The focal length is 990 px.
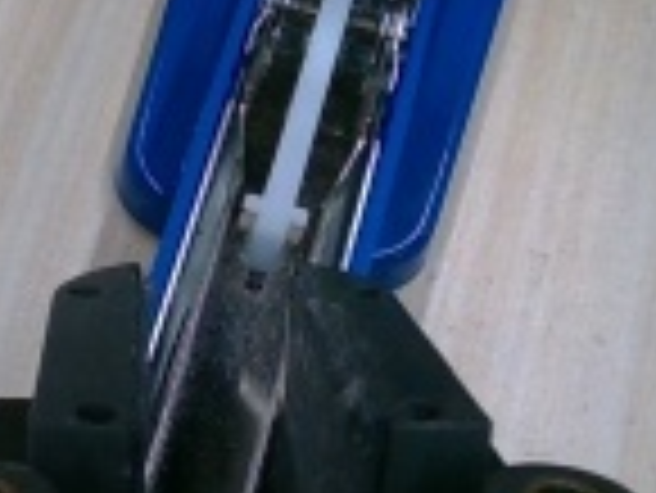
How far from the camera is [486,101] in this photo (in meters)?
0.175

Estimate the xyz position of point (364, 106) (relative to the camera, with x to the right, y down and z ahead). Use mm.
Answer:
(4, -18, 134)

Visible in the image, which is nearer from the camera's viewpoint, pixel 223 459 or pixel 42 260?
pixel 223 459

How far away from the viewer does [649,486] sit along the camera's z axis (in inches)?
6.00

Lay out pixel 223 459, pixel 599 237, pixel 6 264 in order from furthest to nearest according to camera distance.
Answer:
pixel 599 237 → pixel 6 264 → pixel 223 459

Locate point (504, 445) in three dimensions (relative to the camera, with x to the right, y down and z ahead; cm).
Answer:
(2.6, 3.0, 15.0)

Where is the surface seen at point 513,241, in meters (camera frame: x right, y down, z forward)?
(0.029, 0.000, 0.165)

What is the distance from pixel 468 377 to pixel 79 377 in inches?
3.25

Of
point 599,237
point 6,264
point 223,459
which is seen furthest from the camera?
point 599,237

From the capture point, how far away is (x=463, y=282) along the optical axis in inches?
6.30

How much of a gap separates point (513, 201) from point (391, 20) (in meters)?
0.043

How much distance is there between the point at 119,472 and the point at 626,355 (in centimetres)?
10.5

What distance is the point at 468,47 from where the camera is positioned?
0.165 meters

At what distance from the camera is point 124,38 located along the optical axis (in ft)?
0.546

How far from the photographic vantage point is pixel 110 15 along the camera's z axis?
168mm

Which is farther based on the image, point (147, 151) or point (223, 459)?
point (147, 151)

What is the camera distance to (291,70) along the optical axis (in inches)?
5.24

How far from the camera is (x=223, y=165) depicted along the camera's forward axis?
0.123 metres

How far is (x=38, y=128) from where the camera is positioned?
0.156 metres

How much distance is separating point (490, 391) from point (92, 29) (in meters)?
0.088

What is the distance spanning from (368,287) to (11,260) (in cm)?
6.8

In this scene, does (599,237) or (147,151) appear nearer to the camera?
(147,151)
